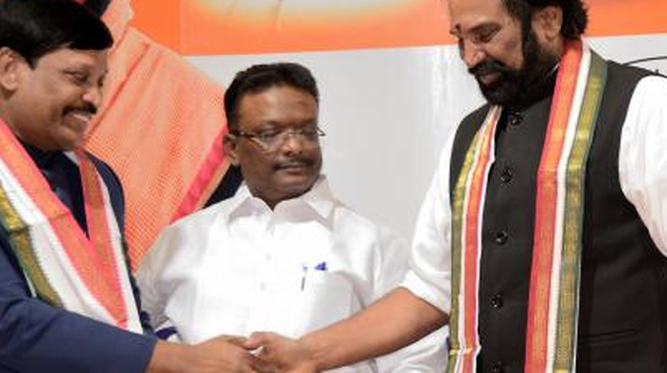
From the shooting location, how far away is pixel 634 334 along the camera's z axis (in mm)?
2400

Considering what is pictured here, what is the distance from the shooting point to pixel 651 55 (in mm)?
3834

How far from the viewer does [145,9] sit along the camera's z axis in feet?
13.6

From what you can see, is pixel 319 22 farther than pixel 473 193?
Yes

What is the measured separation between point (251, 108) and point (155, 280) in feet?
1.86

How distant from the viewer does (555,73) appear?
2629mm

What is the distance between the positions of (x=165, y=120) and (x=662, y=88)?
2.03m

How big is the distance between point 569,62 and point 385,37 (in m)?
1.44

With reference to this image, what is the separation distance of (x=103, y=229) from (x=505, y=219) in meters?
1.12

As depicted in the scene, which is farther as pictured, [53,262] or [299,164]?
[299,164]

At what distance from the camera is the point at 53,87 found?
306 cm

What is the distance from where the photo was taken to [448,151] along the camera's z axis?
2.85 metres

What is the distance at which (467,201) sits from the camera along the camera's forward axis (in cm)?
260

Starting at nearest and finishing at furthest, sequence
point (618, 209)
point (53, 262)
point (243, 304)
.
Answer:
point (618, 209), point (53, 262), point (243, 304)

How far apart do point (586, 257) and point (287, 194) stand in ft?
4.15

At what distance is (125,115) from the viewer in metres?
4.15

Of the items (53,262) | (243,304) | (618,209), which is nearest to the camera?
(618,209)

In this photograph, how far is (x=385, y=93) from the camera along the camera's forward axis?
3.97 meters

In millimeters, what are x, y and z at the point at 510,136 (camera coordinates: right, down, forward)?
(375, -106, 2619)

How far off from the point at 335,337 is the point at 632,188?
0.90 metres

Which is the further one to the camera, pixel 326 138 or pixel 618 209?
pixel 326 138

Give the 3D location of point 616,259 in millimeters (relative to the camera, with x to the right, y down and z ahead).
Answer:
(563, 146, 2439)

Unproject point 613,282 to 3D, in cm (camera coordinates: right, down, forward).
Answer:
(55, 19, 243)
